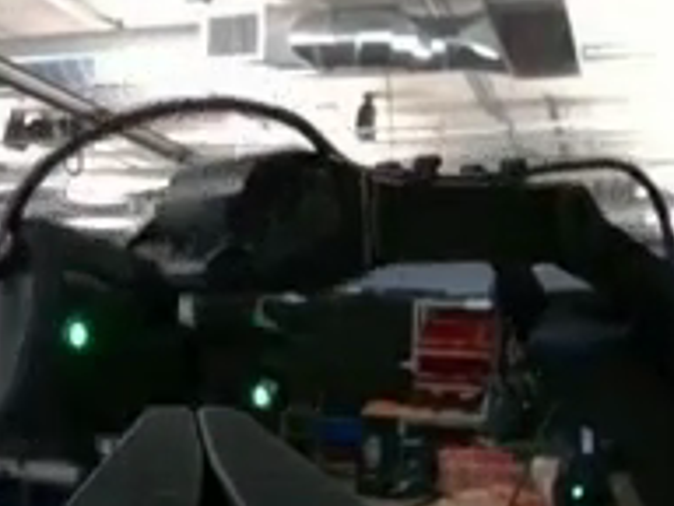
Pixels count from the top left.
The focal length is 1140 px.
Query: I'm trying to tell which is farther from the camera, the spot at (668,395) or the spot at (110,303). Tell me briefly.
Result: The spot at (668,395), it's more distant.
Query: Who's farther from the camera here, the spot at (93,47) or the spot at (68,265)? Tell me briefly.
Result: The more distant is the spot at (93,47).
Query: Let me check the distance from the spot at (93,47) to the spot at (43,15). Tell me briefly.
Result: Somewhere around 32.0 cm.
